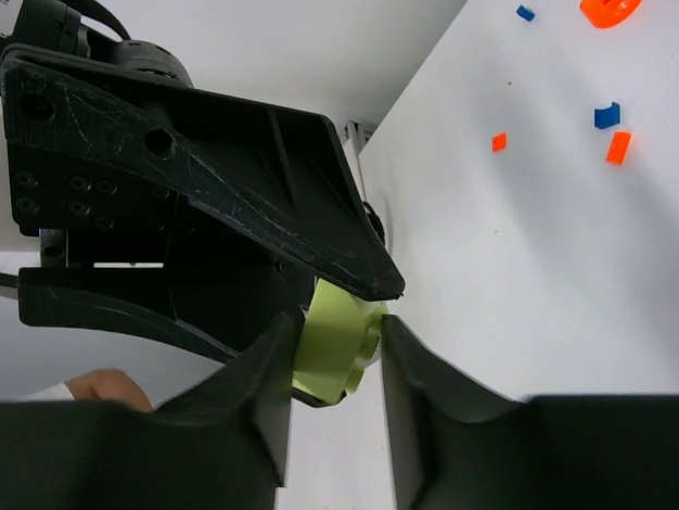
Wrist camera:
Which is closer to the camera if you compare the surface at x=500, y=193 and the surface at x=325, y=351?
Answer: The surface at x=325, y=351 is nearer.
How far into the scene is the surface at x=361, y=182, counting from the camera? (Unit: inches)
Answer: Depth: 27.9 inches.
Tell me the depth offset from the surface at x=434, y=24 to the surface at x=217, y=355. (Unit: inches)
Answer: That's about -19.1 inches.
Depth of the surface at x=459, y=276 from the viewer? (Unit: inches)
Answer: Roughly 18.6 inches from the viewpoint.
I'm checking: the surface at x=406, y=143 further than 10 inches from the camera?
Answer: Yes.
